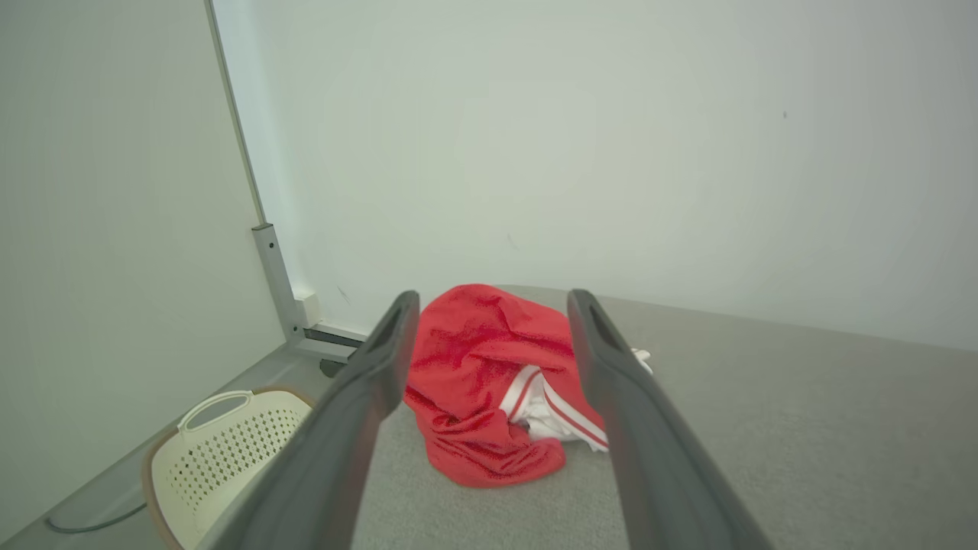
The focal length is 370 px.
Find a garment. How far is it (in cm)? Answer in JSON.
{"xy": [480, 358], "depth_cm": 31.1}
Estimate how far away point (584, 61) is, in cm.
56.1
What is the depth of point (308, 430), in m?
0.066
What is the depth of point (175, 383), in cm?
72.7
